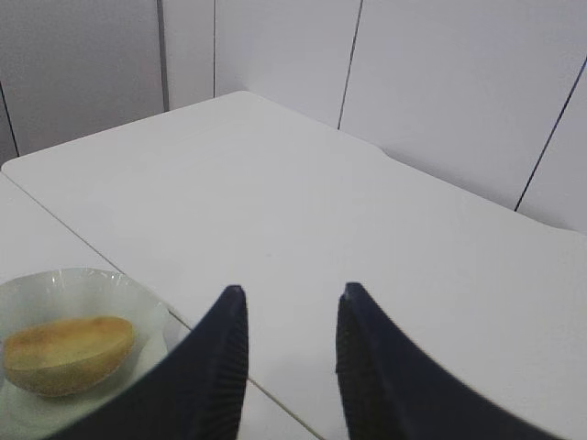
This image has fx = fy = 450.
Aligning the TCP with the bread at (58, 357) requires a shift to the left.
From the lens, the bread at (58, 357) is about 41 cm away.
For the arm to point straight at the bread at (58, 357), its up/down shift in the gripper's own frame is 23 cm down.
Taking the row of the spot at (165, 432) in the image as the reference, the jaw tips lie above it.
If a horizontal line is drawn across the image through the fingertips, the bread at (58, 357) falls below it.
